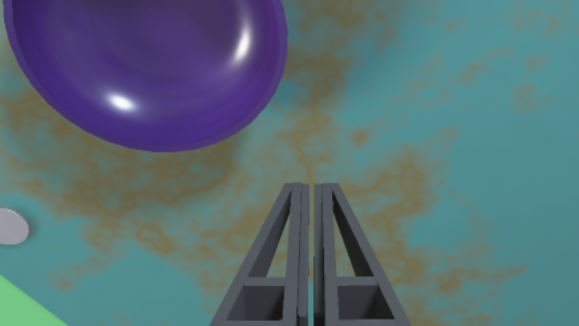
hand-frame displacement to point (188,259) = left by 6.5 cm, down by 13.7 cm, forward by 13.6 cm
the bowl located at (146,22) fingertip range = 14.3 cm
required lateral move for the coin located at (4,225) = left
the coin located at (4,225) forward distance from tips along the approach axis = 13.3 cm
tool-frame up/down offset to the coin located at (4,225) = down by 11.1 cm
